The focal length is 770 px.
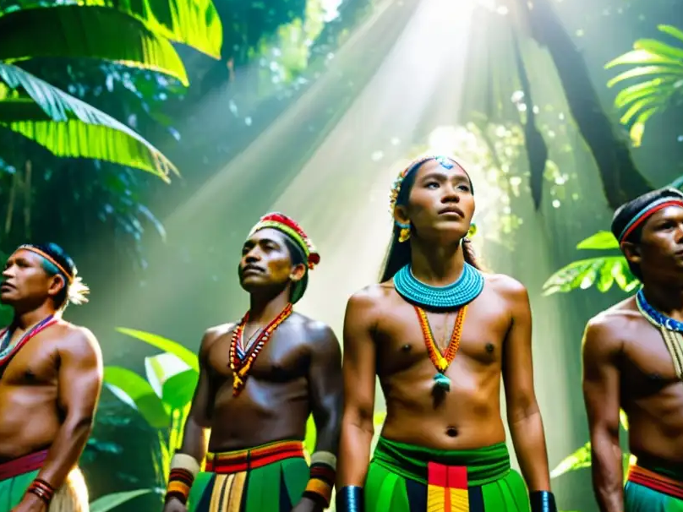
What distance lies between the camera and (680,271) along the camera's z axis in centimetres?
267

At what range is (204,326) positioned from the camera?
16.4 meters

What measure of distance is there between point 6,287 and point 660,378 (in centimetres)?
294

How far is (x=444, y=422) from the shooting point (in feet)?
7.93

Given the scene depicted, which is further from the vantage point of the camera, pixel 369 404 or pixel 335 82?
pixel 335 82

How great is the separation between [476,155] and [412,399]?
12.3 m

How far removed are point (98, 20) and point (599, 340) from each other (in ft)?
13.4

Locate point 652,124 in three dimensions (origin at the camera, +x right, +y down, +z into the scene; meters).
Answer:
(4.26, -1.80, 10.39)

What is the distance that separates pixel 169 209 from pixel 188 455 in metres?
13.4

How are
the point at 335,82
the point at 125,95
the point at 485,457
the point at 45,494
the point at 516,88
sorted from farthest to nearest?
the point at 335,82 → the point at 516,88 → the point at 125,95 → the point at 45,494 → the point at 485,457

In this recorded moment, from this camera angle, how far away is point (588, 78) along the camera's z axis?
7.24 metres

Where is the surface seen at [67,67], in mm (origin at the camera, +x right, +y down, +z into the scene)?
(-3547, -2443, 10194)

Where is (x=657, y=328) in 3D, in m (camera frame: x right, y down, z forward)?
(1.13, 0.26, 2.70)

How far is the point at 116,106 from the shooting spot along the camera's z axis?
10846 mm

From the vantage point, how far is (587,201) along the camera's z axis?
41.1ft

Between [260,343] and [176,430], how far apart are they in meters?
3.33

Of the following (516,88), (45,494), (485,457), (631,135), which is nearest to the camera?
(485,457)

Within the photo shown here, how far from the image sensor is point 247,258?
130 inches

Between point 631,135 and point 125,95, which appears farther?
point 125,95

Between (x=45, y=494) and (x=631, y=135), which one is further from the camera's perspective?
(x=631, y=135)

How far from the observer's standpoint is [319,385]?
10.0 ft

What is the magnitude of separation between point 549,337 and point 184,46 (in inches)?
391

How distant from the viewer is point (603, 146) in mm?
6833
